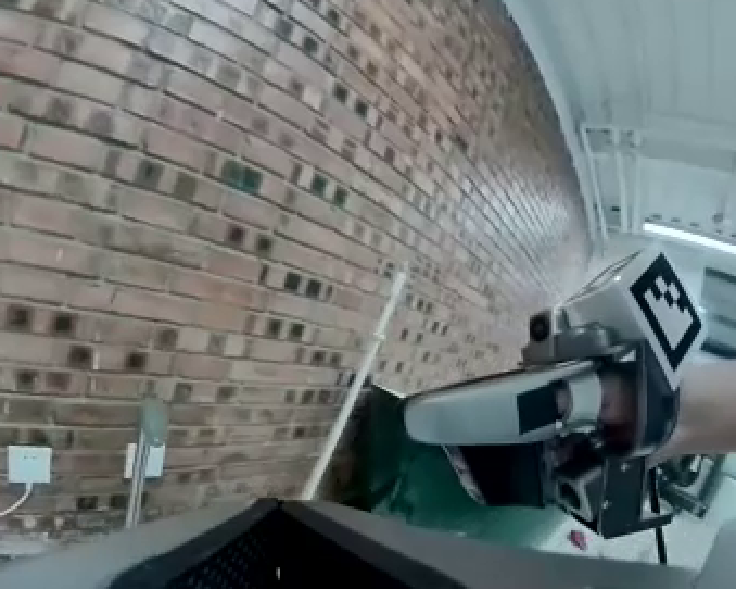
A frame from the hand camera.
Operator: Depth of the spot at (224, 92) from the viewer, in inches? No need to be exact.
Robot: 22 in
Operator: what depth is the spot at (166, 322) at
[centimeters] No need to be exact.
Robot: 55 cm
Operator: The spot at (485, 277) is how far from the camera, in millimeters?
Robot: 1566 mm
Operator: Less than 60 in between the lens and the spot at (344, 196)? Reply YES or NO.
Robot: YES
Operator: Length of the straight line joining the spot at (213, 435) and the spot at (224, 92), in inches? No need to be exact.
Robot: 30 in
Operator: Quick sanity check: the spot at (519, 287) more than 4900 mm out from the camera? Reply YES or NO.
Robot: NO
